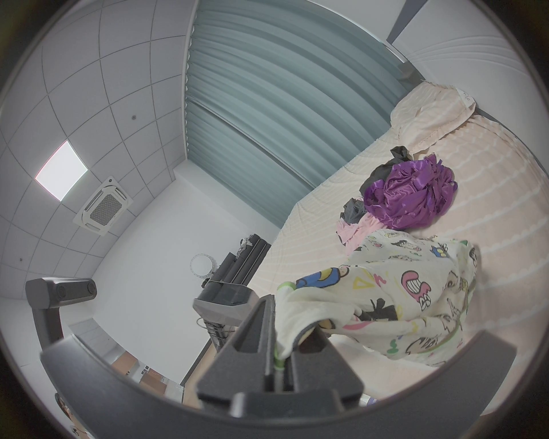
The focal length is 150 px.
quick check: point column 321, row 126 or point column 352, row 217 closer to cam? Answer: Point column 352, row 217.
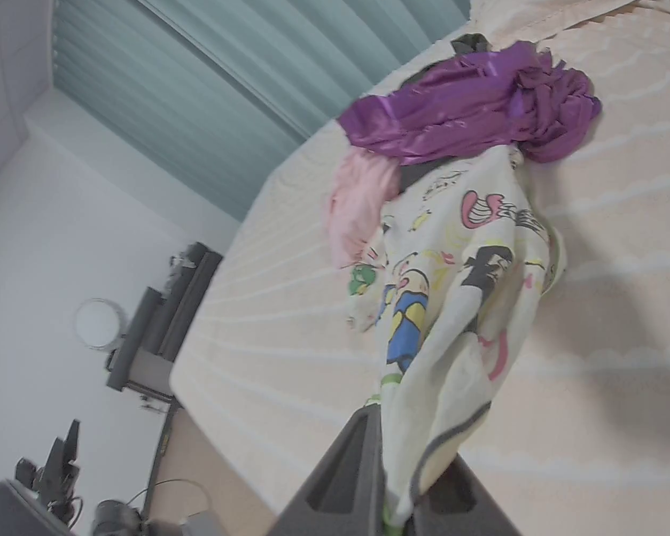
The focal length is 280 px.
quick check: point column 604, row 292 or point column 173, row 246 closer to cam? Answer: Point column 604, row 292.
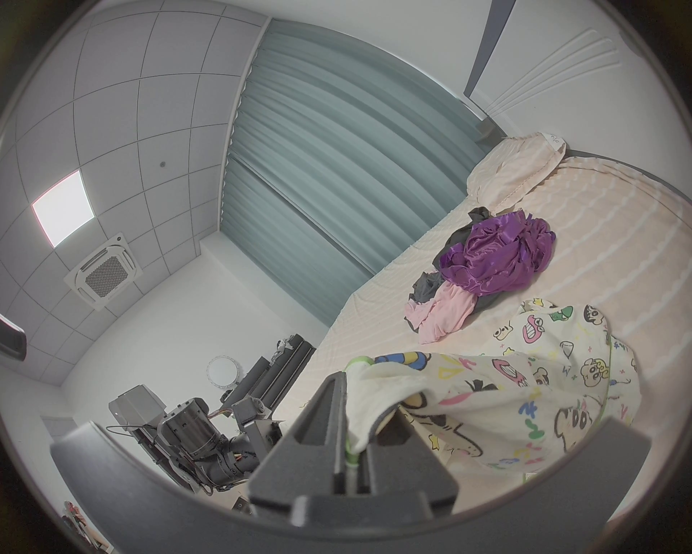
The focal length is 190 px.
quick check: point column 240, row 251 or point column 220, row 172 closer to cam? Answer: Point column 220, row 172.
